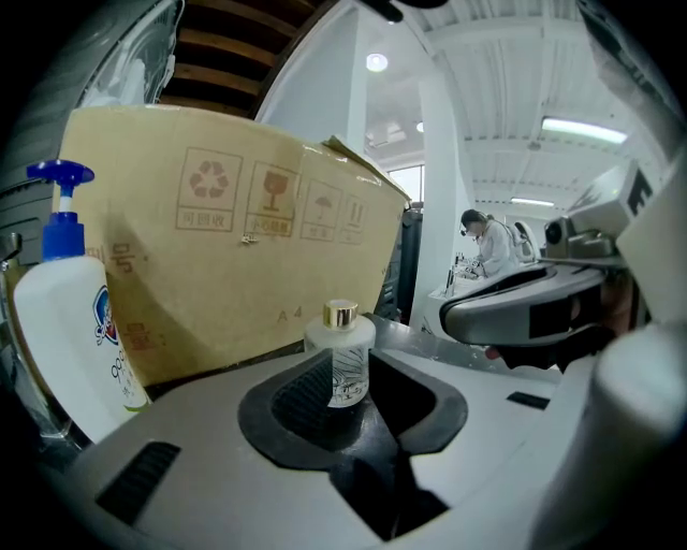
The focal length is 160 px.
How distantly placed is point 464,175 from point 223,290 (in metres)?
4.085

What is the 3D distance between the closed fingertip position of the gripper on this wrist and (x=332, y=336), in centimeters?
2.1

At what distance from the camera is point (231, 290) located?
0.141 meters

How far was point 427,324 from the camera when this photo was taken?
0.654 m

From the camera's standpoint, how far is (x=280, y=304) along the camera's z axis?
18.7 centimetres

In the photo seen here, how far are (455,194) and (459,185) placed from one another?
0.158 metres

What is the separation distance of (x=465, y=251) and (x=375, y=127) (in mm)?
4164

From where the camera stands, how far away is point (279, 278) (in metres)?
0.175

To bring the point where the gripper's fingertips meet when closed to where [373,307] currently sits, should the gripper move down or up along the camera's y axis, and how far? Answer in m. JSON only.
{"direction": "down", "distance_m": 0.029}

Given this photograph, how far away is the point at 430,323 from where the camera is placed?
645mm

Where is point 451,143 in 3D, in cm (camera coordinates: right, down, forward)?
(76.4, -93.7, 86.3)

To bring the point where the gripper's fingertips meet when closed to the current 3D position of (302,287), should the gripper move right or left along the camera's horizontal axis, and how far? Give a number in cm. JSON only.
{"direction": "left", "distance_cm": 6.3}

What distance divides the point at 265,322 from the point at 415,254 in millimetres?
1429

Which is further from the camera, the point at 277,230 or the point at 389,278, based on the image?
the point at 389,278

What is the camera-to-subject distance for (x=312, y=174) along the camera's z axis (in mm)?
159

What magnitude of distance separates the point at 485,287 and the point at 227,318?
0.235 m

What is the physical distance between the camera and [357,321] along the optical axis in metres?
0.133

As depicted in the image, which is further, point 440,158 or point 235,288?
point 440,158

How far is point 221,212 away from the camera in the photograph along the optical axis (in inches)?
4.48

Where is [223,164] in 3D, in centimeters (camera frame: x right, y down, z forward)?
(-10.1, -8.9, 10.1)

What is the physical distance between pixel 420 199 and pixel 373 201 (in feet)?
18.468

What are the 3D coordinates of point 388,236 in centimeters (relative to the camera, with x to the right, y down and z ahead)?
(8.6, -7.3, 31.8)

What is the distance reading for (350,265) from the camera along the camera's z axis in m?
0.257

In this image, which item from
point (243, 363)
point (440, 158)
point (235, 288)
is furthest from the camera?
point (440, 158)

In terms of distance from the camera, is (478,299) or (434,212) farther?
(434,212)

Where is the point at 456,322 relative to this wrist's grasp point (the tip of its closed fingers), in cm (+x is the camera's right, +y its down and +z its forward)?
(6.3, -2.1, -2.0)

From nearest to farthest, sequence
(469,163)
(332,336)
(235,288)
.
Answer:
(332,336)
(235,288)
(469,163)
